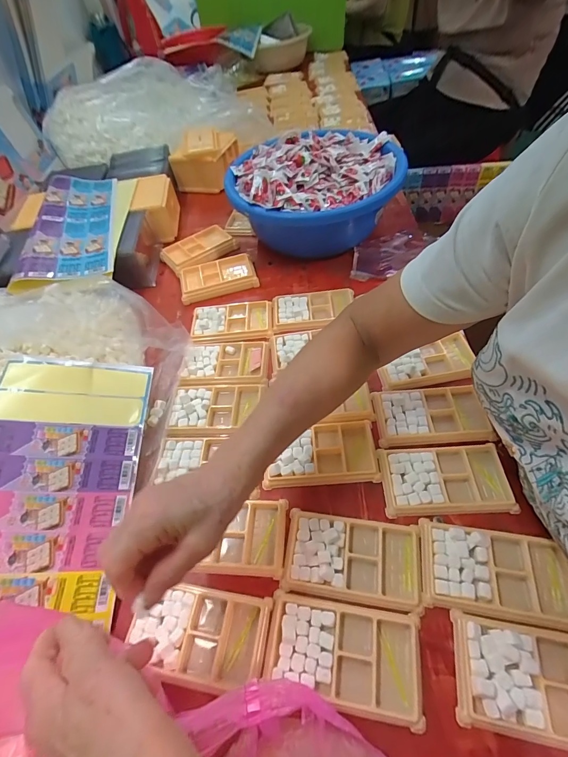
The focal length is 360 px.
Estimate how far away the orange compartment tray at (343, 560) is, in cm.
37.0
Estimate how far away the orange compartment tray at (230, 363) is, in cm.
54.7
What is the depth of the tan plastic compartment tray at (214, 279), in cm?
66.4
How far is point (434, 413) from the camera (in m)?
0.45
